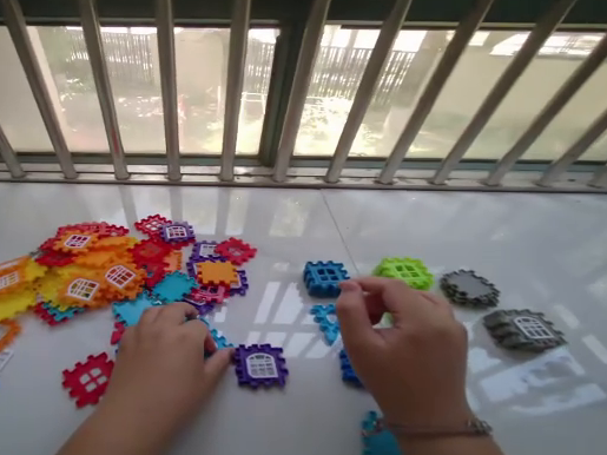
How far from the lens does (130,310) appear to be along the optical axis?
418 millimetres

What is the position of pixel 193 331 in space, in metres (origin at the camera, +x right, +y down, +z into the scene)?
(-0.107, 0.134, 0.350)

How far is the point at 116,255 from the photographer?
0.449m

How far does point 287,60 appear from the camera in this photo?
0.550 m

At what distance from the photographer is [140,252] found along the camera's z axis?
493 millimetres

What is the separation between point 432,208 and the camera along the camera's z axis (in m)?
0.835

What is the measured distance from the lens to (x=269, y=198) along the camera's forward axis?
2.700 ft

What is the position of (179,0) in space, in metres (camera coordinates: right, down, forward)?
(-0.197, -0.492, 0.535)

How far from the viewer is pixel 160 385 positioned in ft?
0.960

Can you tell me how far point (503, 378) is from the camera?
5.013 ft

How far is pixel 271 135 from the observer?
0.659m
